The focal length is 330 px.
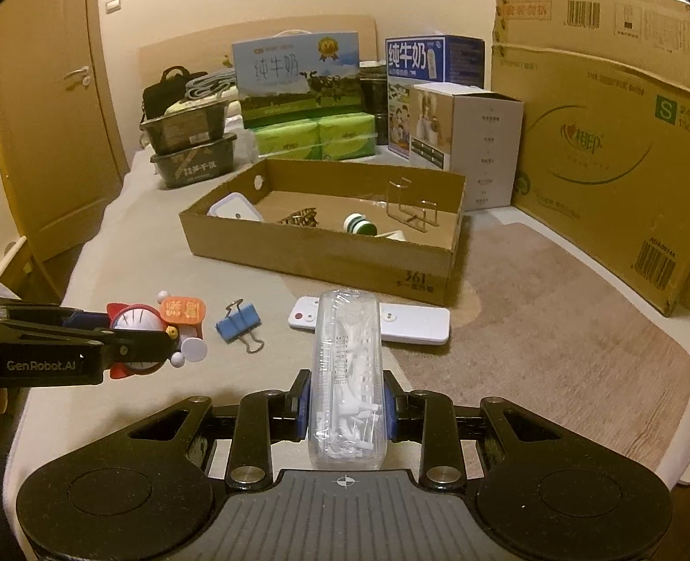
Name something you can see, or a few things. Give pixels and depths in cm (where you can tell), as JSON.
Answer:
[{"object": "clear plastic case", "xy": [346, 382]}, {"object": "blue clip", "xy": [239, 325], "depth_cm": 30.5}, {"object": "clear stand", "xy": [413, 212]}, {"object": "white box", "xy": [234, 210]}]

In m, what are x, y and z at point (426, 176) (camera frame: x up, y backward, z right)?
(0.151, -0.460, 0.117)

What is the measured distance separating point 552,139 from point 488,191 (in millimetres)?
137

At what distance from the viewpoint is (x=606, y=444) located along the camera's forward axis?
181 millimetres

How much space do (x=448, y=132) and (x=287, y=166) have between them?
10.55 inches

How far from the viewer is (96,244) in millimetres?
502

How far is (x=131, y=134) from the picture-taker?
1.432 m

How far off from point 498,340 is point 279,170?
44.0 centimetres

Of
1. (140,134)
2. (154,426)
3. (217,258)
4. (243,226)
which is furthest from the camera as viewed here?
(140,134)

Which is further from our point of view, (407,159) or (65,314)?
(407,159)

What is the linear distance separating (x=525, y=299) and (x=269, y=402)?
31.9 cm

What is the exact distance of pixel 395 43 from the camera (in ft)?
1.885

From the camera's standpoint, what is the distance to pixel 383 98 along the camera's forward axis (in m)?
0.731

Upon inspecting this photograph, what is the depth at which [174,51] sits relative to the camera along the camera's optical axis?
4.094ft

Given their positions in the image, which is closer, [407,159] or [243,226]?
[243,226]

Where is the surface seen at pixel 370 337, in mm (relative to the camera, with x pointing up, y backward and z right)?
(-23, -134, 10)

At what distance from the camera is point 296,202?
1.746ft

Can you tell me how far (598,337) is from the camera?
268mm
